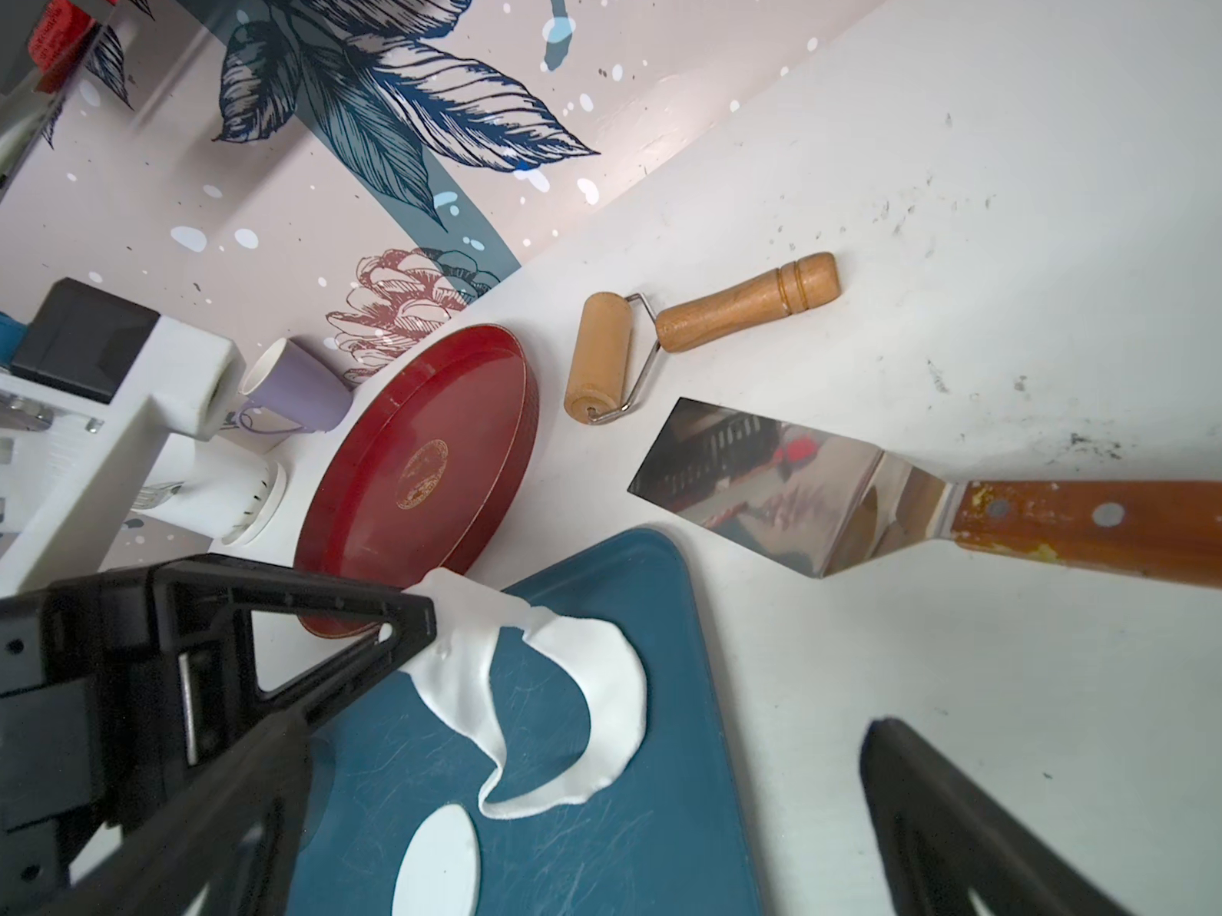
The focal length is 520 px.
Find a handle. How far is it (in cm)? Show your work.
Position in the image: (797, 287)
Edge pixels: (658, 337), (836, 273)
Apparent span = sqrt((836 - 658)^2 + (337 - 273)^2) = 189 px
True span: about 11.3 cm
Depth = focal length * true span / apparent span = 520 * 11.3 / 189 = 31.1 cm
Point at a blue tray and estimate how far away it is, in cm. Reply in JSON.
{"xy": [648, 850], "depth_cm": 22.2}
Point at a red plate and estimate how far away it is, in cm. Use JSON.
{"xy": [423, 476], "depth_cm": 49.2}
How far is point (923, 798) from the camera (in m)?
0.072
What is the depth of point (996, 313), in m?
0.257
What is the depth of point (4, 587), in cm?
13.7
